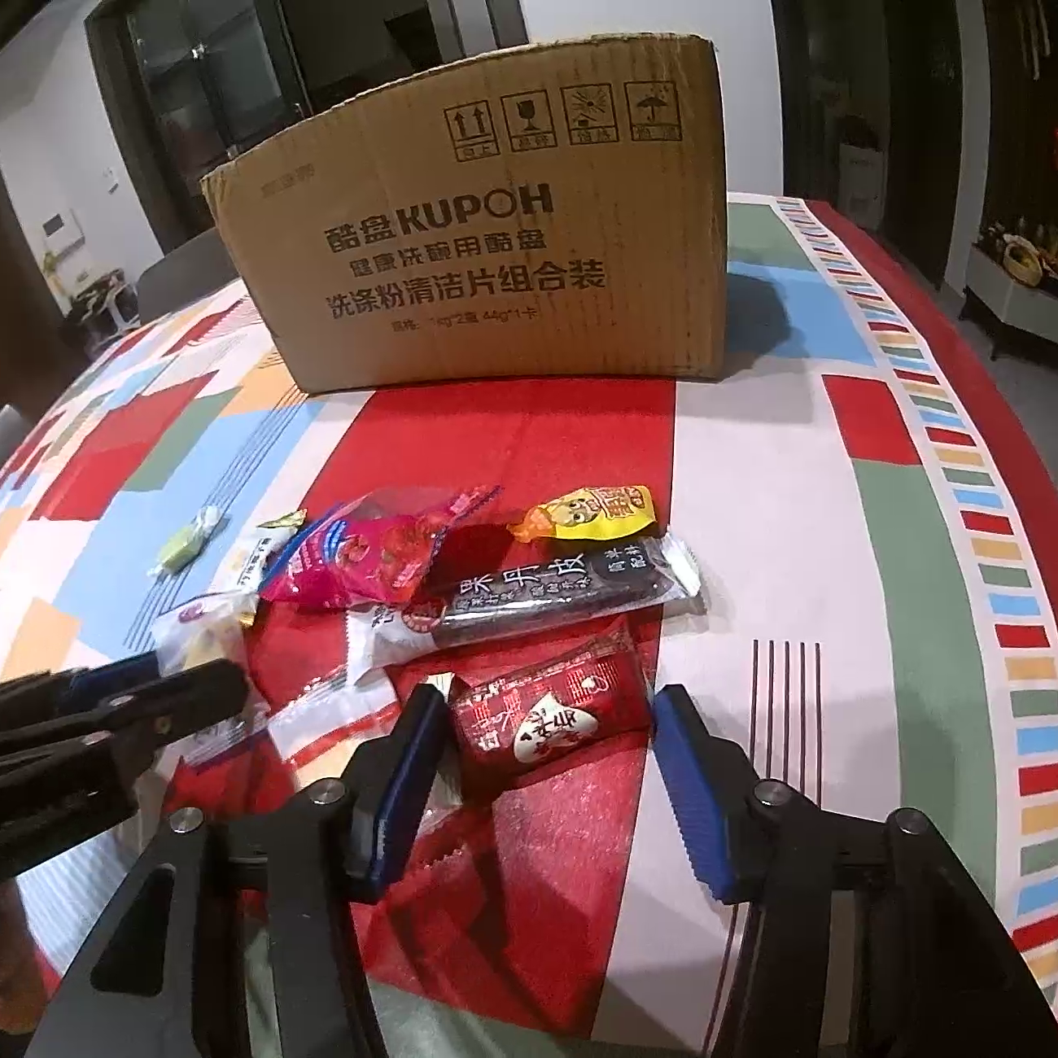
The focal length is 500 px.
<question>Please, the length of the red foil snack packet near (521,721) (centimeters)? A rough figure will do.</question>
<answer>About 5 cm.</answer>
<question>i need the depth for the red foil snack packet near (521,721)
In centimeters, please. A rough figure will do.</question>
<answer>About 12 cm.</answer>
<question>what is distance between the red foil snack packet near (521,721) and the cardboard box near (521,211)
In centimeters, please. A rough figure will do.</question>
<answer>About 17 cm.</answer>
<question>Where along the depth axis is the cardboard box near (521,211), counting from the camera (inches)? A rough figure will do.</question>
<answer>About 6 in.</answer>
